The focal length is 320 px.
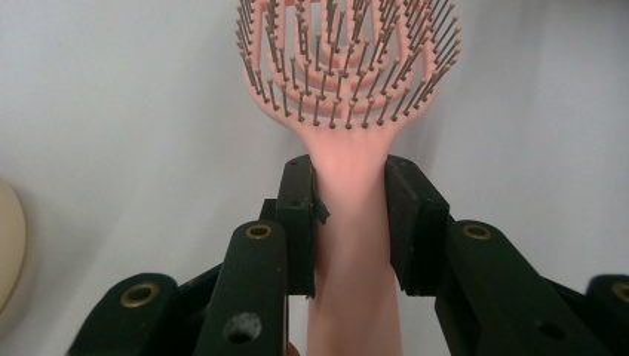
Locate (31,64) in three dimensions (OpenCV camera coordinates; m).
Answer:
(-0.172, -0.069, 0.195)

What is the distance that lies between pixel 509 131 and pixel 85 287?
0.217 metres

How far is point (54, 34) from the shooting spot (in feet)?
0.666

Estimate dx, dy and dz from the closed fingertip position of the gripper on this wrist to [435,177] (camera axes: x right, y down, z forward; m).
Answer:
(0.049, -0.002, 0.045)

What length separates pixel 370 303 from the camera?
87 mm

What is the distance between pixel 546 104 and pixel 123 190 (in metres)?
0.223

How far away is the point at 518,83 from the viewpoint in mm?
174

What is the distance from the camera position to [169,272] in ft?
0.474

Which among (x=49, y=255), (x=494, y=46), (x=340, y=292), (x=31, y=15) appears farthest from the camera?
(x=31, y=15)

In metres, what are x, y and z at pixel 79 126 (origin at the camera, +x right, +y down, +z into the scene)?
(-0.130, -0.028, 0.176)

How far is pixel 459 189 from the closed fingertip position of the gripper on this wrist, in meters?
0.073

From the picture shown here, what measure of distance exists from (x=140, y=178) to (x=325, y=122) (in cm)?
11.9

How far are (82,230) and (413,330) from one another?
0.158 m

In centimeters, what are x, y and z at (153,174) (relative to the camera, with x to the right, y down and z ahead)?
(-8.2, -0.2, 16.3)

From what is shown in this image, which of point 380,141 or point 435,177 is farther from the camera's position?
point 435,177

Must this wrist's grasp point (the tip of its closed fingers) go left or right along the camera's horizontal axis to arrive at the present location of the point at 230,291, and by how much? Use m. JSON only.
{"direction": "left", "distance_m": 0.024}

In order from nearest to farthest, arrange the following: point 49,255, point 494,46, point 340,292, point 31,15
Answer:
point 340,292 → point 49,255 → point 494,46 → point 31,15

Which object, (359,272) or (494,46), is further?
(494,46)

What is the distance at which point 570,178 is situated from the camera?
153mm

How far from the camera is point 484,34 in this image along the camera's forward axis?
0.187 m

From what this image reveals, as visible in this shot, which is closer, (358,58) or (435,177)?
(358,58)

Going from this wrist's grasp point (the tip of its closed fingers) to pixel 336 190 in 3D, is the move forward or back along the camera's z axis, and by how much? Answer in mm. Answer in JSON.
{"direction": "back", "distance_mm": 23}

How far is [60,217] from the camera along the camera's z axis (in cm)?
15.7

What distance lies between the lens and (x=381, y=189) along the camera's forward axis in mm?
92

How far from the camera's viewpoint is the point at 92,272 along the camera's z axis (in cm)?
14.6

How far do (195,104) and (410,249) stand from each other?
0.148 metres

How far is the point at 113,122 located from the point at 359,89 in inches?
5.97
